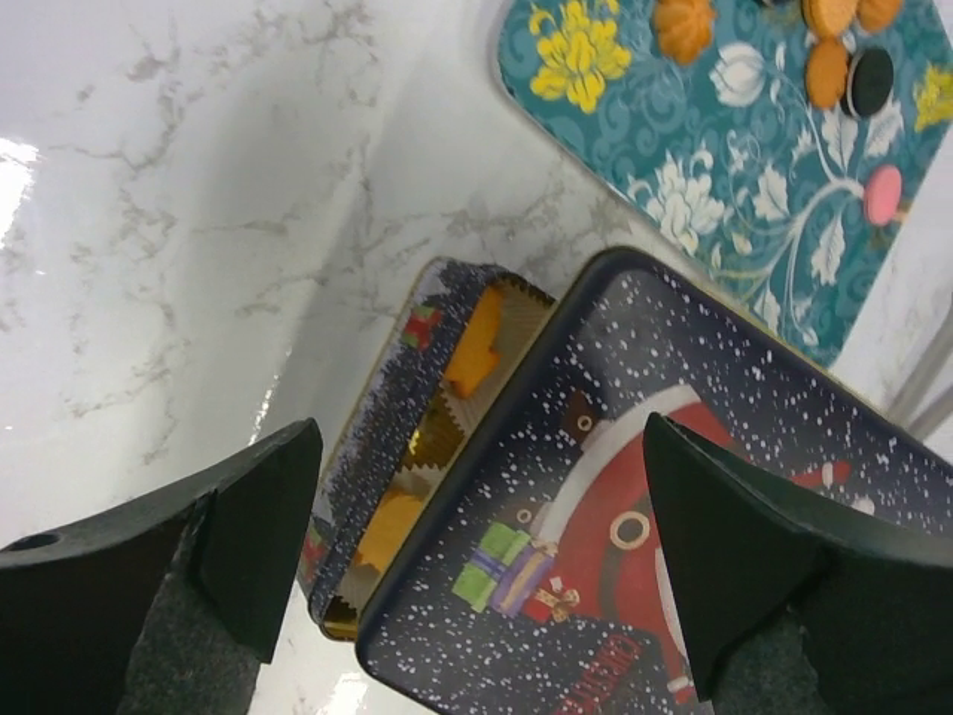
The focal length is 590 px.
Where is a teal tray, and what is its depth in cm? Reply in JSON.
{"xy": [746, 175], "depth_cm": 37.0}
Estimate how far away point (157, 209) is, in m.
0.214
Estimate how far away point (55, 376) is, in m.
0.211
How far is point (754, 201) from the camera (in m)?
0.381
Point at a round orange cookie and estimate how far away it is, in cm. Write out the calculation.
Pixel: (825, 75)
Edge pixels: (827, 39), (827, 107)
Apparent size = 107 - 39 = 68 px
Actual size ~ 4.2 cm
Depth = focal length * actual size / apparent size = 590 * 4.2 / 68 = 36.4 cm
